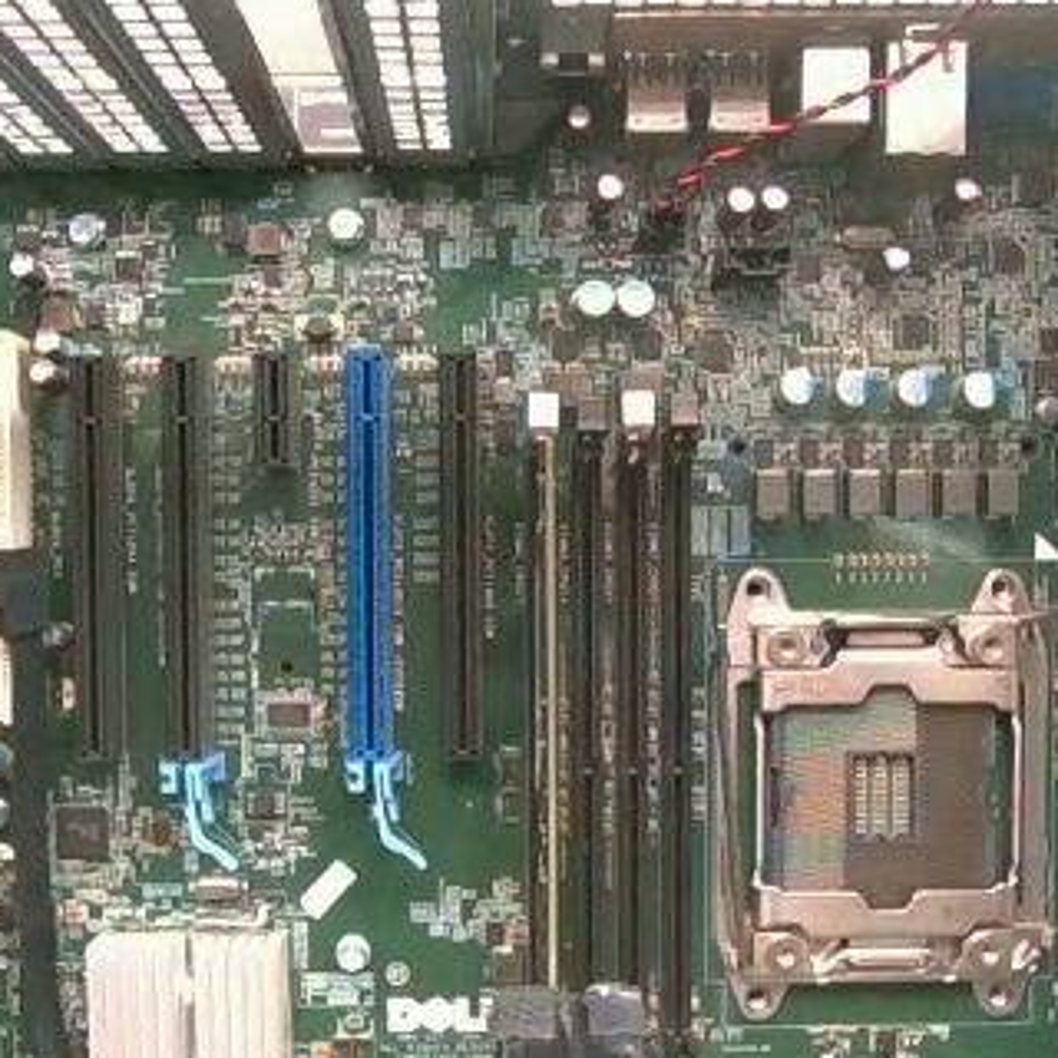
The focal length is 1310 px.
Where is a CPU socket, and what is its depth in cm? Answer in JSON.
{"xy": [884, 735], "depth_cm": 29.4}
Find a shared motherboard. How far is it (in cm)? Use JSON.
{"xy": [362, 669], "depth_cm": 28.7}
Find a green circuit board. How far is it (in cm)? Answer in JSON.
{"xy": [216, 269], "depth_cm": 29.4}
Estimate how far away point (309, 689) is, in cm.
29.6
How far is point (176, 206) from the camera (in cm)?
29.3
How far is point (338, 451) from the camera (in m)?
0.295
